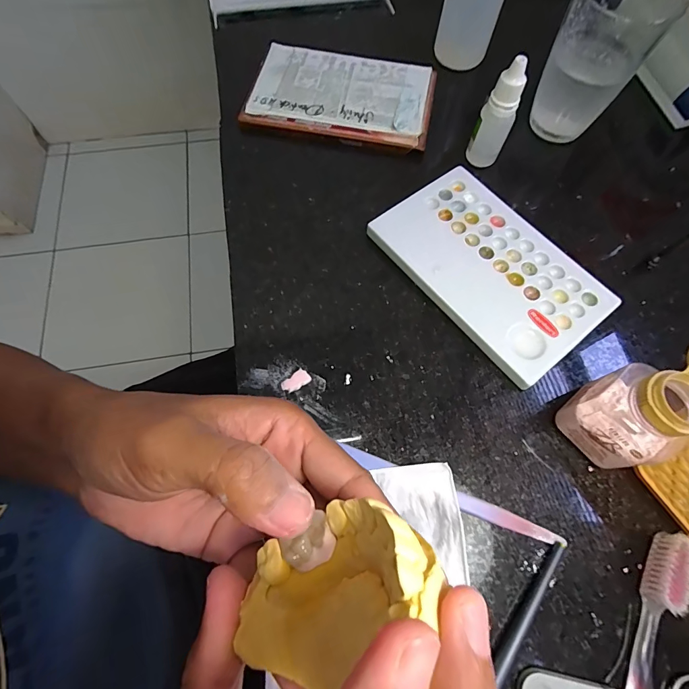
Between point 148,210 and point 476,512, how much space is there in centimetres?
168.3

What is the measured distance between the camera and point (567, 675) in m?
0.187

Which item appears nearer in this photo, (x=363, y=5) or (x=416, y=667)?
(x=416, y=667)

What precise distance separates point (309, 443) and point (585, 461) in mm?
178

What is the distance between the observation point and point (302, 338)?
252 millimetres

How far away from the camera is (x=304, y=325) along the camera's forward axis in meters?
0.255

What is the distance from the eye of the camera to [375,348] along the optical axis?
0.825ft

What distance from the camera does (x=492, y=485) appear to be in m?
0.221

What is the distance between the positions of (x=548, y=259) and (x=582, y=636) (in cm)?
22.1

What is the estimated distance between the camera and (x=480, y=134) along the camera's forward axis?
0.944ft

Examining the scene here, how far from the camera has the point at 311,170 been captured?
0.305 metres

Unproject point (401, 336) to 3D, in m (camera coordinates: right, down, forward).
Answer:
(0.038, -0.005, 0.255)

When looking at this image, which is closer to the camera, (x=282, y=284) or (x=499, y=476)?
(x=499, y=476)

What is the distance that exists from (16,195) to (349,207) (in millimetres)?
1368

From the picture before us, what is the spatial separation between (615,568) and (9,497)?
0.359 m

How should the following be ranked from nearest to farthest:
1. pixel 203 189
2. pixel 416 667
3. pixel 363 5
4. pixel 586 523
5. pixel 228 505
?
pixel 416 667
pixel 228 505
pixel 586 523
pixel 363 5
pixel 203 189

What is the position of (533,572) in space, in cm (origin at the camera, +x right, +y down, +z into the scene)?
(10.1, 12.2, 20.5)

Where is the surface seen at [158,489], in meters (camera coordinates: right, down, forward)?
(-0.061, 0.047, 0.125)

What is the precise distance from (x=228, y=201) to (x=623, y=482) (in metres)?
0.323

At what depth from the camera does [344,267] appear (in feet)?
0.895

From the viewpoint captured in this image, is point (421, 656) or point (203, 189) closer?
point (421, 656)

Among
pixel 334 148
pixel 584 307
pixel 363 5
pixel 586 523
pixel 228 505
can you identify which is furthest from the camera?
pixel 363 5

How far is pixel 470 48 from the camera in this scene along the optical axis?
1.106 feet
